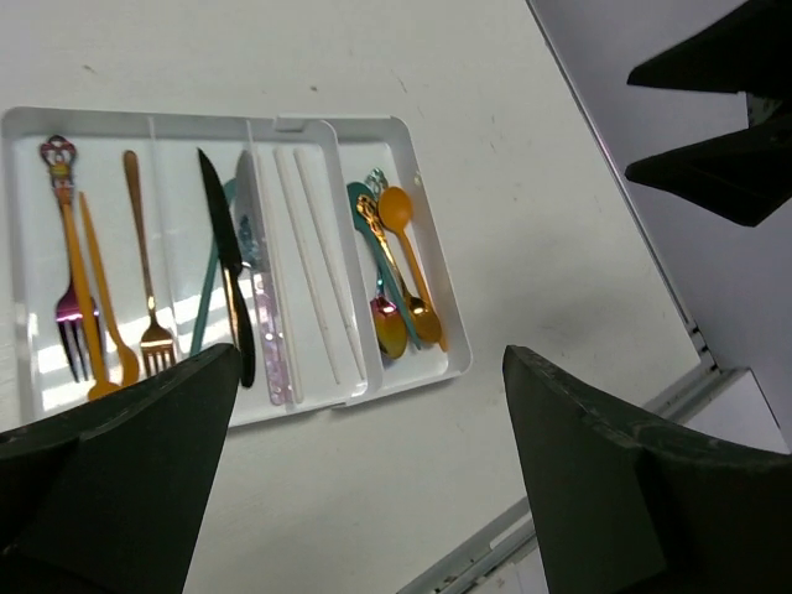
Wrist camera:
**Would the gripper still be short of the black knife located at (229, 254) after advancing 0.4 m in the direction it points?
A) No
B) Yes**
A) No

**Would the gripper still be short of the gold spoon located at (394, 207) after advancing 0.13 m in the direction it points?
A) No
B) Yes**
B) Yes

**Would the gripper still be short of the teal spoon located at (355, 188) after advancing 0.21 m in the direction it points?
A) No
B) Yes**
B) Yes

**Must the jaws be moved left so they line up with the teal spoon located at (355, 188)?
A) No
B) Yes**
B) Yes

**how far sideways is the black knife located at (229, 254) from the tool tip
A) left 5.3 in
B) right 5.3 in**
A) left 5.3 in

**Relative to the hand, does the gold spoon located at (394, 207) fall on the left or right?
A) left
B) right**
B) right

